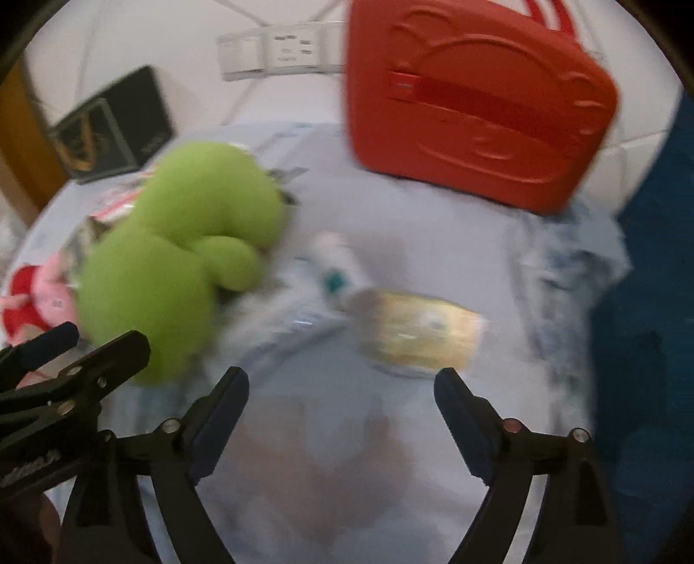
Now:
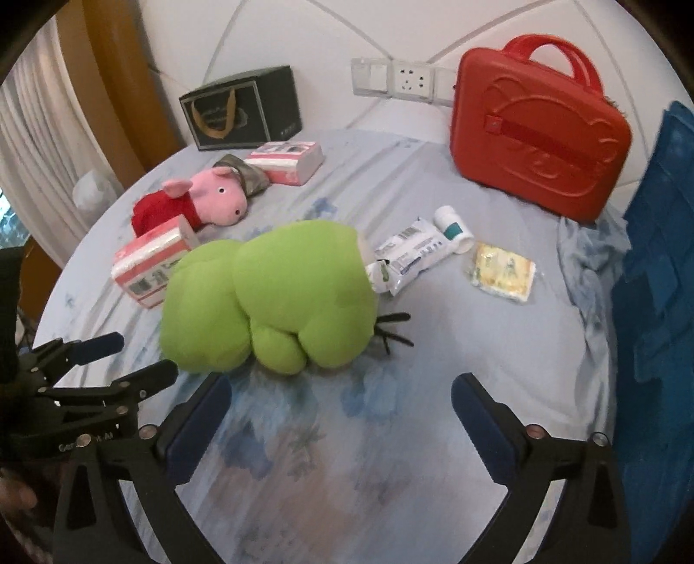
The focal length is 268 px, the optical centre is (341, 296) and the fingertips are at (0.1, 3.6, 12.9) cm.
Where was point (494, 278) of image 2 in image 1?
[414, 352]
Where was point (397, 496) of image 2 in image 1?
out of view
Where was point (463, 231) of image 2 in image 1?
[356, 280]
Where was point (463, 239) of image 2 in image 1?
[357, 296]
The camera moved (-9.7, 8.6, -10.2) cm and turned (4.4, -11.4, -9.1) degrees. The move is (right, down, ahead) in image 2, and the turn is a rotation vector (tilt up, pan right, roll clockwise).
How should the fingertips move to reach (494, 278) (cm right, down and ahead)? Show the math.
Same point in image 1: (414, 352)
Lens distortion: large, but it mostly cancels out here
With the camera's turn undone = (414, 352) rotated by (-4.4, 11.4, 9.1) degrees = (465, 396)
Shift in y = 396 - 278 = 118 px
Pixels from centre = 396 - 296 = 100 px
Depth = (focal length × move down - pixels from centre × move ahead) / shift = (268 × 8.6 - 100 × (-10.2)) / 118 = (2304.8 - (-1020)) / 118 = 3324.8 / 118 = 28.2 cm
Right of the camera ≈ 18.2 cm
Down from the camera ≈ -2.1 cm
Offset = (right, down, depth) - fingertips = (18.2, -2.1, 28.2) - (0.1, 3.6, 12.9) = (18.1, -5.7, 15.3) cm
Between the fingers? no
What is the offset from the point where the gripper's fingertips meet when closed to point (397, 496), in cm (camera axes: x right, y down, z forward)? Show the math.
Same point in image 1: out of view, so can't triangulate
Depth ≈ 18.0 cm
Right of the camera ≈ 4.8 cm
Down from the camera ≈ 17.2 cm
Offset = (right, down, depth) - fingertips = (4.8, 17.2, 18.0) - (0.1, 3.6, 12.9) = (4.7, 13.6, 5.1) cm
Between the fingers? no
